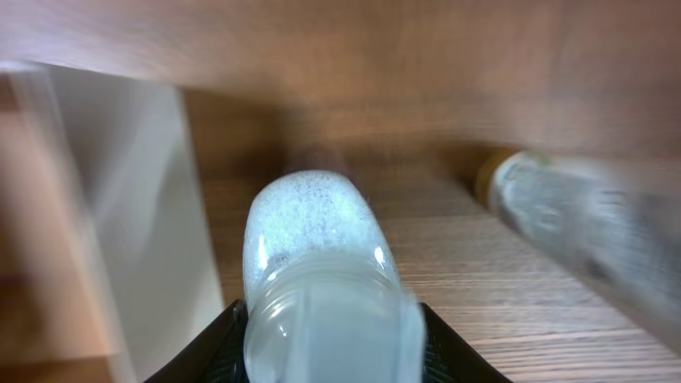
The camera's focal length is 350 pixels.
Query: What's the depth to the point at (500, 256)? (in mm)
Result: Approximately 235 millimeters.
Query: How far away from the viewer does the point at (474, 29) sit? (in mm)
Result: It's roughly 206 millimeters from the lens.
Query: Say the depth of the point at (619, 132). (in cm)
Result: Approximately 21.7 centimeters.
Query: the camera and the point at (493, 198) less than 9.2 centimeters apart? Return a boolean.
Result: False
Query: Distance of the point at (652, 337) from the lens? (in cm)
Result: It's about 24.6 centimeters away.
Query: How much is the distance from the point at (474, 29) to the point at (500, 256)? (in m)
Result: I get 0.148 meters.
